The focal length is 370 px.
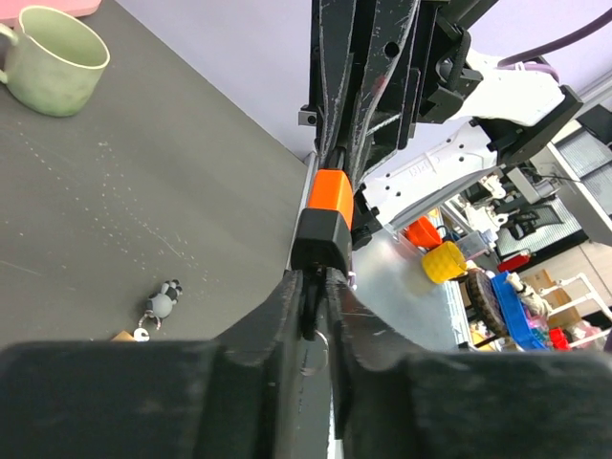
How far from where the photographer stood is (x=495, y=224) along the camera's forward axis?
1463mm

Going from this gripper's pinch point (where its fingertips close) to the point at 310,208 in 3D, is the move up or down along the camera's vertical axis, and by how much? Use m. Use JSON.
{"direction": "up", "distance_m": 0.028}

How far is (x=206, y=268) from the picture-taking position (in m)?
0.49

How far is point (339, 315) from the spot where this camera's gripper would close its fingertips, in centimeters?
5.4

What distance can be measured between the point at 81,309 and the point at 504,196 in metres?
1.46

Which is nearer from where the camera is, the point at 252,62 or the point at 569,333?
the point at 252,62

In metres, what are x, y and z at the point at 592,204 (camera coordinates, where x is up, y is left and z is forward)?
(0.063, -0.684, 0.897)

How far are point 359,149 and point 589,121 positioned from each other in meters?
0.89

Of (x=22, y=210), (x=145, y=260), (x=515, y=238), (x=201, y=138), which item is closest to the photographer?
(x=22, y=210)

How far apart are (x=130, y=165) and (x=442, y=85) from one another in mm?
396

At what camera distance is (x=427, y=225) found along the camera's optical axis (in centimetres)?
104.9

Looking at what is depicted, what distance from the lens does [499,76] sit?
1.284 ft

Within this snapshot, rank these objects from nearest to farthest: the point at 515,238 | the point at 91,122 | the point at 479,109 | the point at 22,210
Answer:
the point at 22,210 < the point at 479,109 < the point at 91,122 < the point at 515,238

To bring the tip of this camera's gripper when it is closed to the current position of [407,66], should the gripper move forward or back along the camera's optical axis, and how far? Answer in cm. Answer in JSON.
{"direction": "forward", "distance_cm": 6.6}

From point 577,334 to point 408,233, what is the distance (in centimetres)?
331.4

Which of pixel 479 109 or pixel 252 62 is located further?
pixel 252 62

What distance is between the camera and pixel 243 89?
0.80 m

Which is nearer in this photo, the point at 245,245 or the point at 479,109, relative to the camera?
the point at 479,109

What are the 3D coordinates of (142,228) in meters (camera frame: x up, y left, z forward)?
(0.003, 0.206, 0.457)

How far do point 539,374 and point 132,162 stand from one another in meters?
0.55

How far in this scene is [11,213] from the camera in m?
0.36

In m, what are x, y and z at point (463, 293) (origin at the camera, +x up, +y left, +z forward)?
(-0.292, -0.707, 1.726)

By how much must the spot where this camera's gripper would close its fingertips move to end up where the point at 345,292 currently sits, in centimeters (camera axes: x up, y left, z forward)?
(0.0, -1.0, -3.4)

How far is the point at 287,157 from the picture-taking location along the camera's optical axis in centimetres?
81.1

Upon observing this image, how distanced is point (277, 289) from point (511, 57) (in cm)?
44.1

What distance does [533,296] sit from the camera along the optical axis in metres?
1.69

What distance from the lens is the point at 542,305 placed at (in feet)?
5.63
